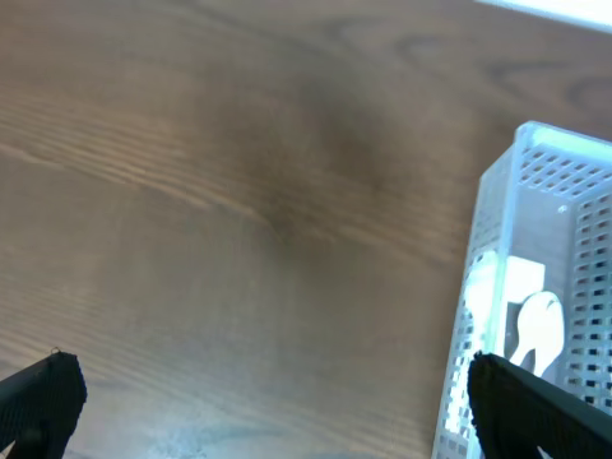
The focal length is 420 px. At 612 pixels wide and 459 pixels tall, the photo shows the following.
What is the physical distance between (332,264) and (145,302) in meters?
0.18

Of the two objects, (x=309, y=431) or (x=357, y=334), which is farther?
(x=357, y=334)

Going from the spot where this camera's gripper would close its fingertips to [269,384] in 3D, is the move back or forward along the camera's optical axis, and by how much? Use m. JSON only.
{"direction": "forward", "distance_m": 0.278}

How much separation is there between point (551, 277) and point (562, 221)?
2.49 inches

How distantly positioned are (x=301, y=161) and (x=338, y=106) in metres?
0.08

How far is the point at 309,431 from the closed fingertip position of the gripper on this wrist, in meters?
0.31

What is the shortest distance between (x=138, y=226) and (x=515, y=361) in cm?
37.5

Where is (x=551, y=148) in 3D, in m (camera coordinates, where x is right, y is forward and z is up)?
(0.220, 0.391, 0.073)

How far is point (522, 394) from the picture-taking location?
3.04 inches

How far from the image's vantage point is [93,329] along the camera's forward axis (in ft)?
1.20

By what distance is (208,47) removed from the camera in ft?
1.51

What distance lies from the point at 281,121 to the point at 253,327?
21.7cm

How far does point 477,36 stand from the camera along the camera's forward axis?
20.01 inches

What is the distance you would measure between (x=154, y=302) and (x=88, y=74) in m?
0.26

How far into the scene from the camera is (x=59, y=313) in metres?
0.36

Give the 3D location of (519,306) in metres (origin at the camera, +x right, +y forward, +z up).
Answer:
(0.206, 0.418, -0.075)

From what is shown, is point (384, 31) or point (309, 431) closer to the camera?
point (309, 431)

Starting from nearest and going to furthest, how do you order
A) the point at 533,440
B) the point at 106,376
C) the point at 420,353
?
1. the point at 533,440
2. the point at 106,376
3. the point at 420,353

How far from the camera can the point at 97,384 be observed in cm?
35.3

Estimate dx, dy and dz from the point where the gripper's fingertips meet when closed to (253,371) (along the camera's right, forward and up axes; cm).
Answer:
(-4.0, 27.9, -9.6)

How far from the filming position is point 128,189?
40.5 cm

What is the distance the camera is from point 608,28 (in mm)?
528

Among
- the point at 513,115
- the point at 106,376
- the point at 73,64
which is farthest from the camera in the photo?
the point at 513,115

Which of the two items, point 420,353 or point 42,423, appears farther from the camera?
point 420,353

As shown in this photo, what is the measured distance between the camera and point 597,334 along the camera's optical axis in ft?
1.26

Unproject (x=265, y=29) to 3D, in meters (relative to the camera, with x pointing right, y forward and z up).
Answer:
(-0.047, 0.476, 0.232)

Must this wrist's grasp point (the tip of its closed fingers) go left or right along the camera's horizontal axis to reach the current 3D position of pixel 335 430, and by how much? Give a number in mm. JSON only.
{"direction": "right", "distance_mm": 35}
